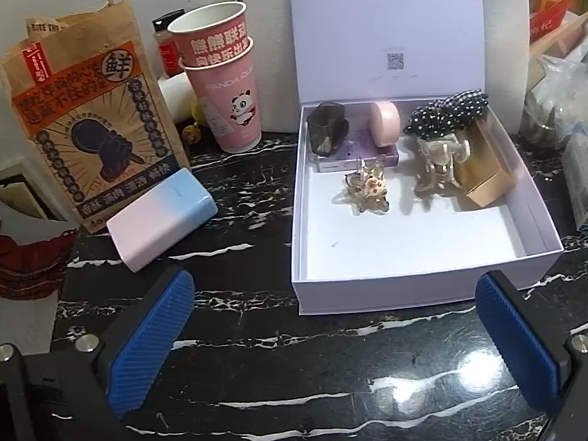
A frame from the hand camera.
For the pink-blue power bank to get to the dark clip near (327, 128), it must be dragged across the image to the right.
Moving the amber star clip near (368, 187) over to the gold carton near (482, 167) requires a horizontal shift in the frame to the right.
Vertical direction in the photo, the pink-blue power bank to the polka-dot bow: up.
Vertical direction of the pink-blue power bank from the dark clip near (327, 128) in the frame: down
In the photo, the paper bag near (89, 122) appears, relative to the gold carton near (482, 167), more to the left.
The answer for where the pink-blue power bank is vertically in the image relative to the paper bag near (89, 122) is down.
